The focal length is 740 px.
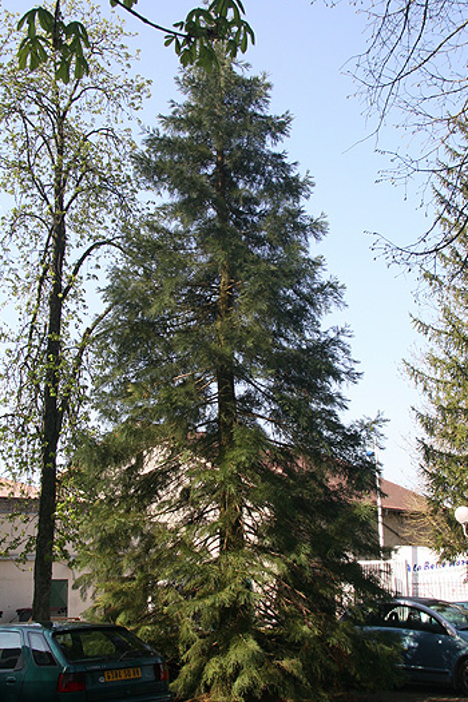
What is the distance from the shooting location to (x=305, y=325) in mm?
12689

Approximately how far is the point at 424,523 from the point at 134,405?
2234 cm

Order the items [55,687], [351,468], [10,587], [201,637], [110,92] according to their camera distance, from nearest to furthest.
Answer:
[55,687] < [201,637] < [351,468] < [110,92] < [10,587]

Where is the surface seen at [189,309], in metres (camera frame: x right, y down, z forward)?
(-0.75, -0.69, 12.44)

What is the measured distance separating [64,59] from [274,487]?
21.0 feet

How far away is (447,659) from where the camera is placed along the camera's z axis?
42.5 ft

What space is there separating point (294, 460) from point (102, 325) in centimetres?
389

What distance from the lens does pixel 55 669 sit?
7611 mm

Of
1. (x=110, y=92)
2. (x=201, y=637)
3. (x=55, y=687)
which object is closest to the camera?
(x=55, y=687)

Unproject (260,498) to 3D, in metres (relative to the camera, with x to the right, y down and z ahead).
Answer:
(0.36, 2.04, 10.23)

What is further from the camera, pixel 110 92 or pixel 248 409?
pixel 110 92

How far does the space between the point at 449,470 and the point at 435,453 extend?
2.33 ft

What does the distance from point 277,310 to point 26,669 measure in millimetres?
6228

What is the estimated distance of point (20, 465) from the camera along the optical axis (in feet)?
39.5

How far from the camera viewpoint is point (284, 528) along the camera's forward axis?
10466 mm

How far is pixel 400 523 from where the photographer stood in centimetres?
4326

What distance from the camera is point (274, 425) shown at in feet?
39.3

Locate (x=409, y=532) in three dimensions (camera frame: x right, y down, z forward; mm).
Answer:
(8544, 8841, 35869)

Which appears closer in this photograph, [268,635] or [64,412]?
[268,635]

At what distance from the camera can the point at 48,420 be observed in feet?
39.8

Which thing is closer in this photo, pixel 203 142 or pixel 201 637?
pixel 201 637

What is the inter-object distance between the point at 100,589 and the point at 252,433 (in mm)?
3322

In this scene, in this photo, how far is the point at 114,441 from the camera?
37.4 feet
